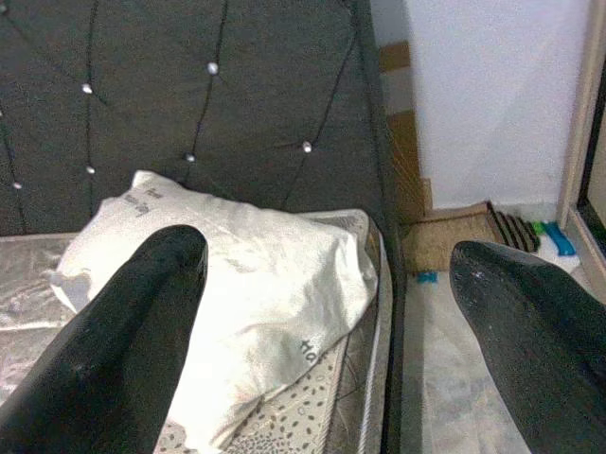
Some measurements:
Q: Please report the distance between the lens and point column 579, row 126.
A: About 99.8 cm.
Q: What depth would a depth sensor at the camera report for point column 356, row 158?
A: About 76.2 cm.
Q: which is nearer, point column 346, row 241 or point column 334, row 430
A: Point column 334, row 430.
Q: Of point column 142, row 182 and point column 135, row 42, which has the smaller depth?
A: Point column 135, row 42.
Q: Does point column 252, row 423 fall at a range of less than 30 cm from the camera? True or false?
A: False.
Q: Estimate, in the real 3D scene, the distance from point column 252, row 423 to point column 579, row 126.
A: About 106.6 cm.
